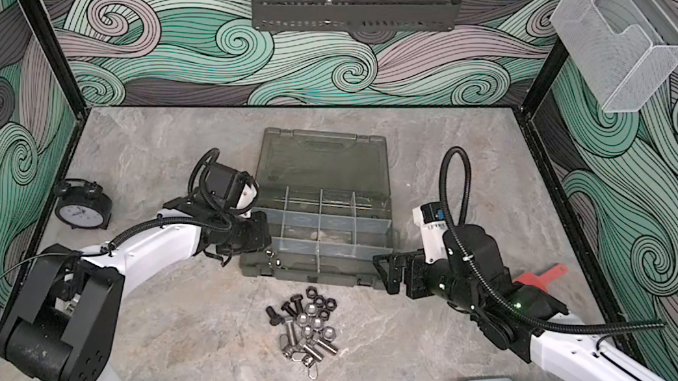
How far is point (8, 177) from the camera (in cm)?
96.7
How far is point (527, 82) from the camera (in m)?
1.222
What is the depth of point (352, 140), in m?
1.172
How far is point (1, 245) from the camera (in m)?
0.943
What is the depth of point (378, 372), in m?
0.824
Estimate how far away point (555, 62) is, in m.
1.143
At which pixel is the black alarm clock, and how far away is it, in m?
(82, 204), 0.946 m
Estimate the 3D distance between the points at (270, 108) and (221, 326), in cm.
58.5
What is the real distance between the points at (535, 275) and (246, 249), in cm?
56.2
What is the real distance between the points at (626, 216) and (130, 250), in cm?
94.7
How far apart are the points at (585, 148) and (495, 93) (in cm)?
26.7
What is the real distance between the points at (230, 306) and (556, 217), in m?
0.725
